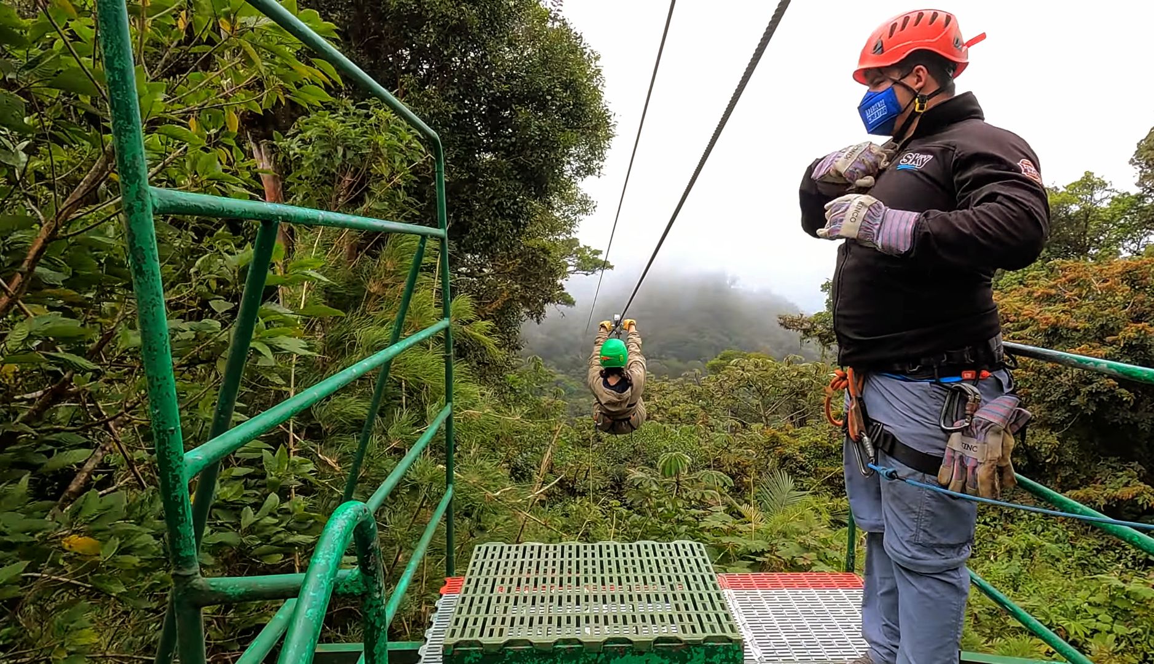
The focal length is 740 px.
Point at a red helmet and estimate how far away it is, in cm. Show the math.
Location: (915, 39)
Endpoints: (862, 50), (984, 32)
Size in the image = sqrt((984 - 862)^2 + (50 - 32)^2) = 123 px
Actual size ≈ 31.3 cm
Distance from the camera = focal length * actual size / size in the image = 740 * 31.3 / 123 = 188.3 cm
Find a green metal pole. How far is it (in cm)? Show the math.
Location: (449, 369)
Endpoints: (435, 134), (453, 574)
Size in the image = sqrt((453 - 435)^2 + (574 - 134)^2) = 440 px
Actual size ≈ 154.3 cm
Distance from the camera = focal length * actual size / size in the image = 740 * 154.3 / 440 = 259.5 cm
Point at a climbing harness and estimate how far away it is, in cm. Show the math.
Location: (883, 436)
Endpoints: (830, 423), (976, 411)
Size in the image = sqrt((976 - 830)^2 + (423 - 411)^2) = 146 px
Actual size ≈ 37.0 cm
Distance from the camera = focal length * actual size / size in the image = 740 * 37.0 / 146 = 187.5 cm
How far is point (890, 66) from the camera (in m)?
1.923
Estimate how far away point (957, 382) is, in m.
1.755
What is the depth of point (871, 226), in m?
1.744
